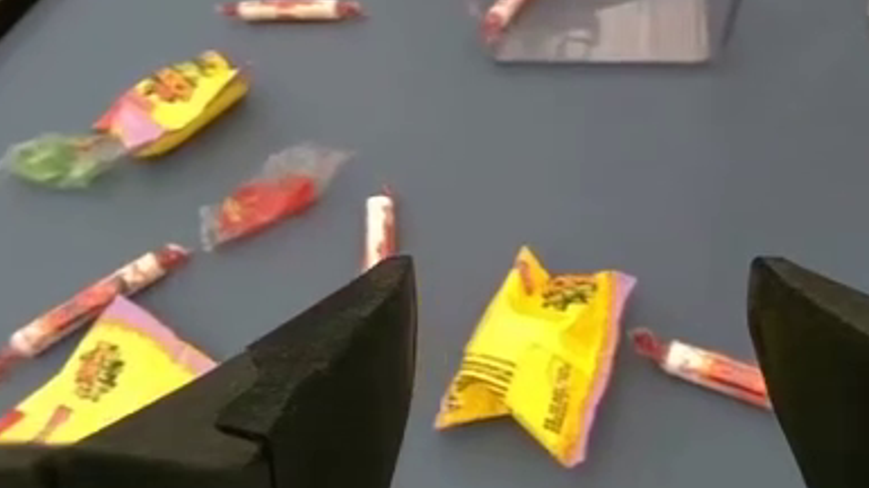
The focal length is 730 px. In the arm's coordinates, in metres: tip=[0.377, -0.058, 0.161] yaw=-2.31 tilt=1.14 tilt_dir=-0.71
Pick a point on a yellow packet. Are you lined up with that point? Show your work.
Yellow packet: pixel (536, 355)
Where the gripper would land if lowered vertically: below the picture
Error right in the picture: about -0.013 m
Error up in the picture: about 0.074 m
Picture right, in the arm's axes = (cos(yaw), sin(yaw)) = (cos(-2.31), sin(-2.31)) = (-0.674, -0.739)
Picture up, in the arm's axes = (-sin(yaw), cos(yaw)) = (0.739, -0.674)
Move = error right * picture right + error up * picture up = -0.013 * (-0.674, -0.739) + 0.074 * (0.739, -0.674) = (0.063, -0.040) m
New position = tip + move = (0.377, -0.058) + (0.063, -0.040) = (0.440, -0.098) m
Distance to move = sqrt(0.063^2 + (-0.040)^2) = 0.075 m
Lined up (within 0.02 m)? 0.075 >= 0.02, so no
